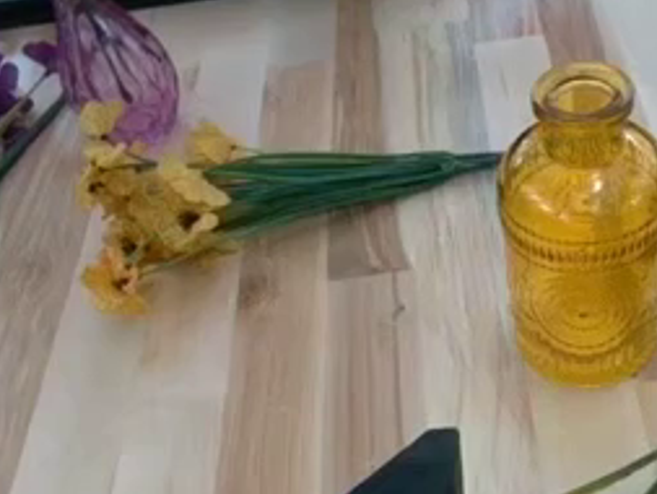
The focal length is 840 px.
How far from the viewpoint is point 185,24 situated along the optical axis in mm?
622

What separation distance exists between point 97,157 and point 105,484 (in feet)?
0.516

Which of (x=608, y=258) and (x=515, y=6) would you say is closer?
(x=608, y=258)

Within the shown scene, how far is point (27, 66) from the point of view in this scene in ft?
1.897

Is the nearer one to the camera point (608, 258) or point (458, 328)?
point (608, 258)

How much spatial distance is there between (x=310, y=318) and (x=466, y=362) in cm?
8.3

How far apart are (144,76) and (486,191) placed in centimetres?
20.0

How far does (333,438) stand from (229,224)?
13.7 cm

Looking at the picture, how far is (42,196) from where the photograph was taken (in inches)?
20.78

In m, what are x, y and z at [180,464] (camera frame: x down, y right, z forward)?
(0.092, -0.061, 0.369)

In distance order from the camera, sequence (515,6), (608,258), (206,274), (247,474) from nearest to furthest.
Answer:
(608,258) < (247,474) < (206,274) < (515,6)

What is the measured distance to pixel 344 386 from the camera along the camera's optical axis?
0.379 m

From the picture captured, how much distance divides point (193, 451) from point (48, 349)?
10.7 cm

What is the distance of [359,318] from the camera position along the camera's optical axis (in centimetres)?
40.7

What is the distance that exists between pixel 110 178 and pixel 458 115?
0.614ft

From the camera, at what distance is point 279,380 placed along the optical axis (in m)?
0.390

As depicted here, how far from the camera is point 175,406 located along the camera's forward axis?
1.289 ft

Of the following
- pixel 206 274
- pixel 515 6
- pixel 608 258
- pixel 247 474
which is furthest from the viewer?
pixel 515 6

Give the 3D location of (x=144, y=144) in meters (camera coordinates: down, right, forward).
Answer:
(-0.057, -0.101, 0.519)

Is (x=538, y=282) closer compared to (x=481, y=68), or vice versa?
(x=538, y=282)

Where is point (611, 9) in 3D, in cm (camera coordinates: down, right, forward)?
(-15.4, 18.2, 53.2)

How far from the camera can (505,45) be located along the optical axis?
1.720 ft

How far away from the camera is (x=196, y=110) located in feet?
1.787
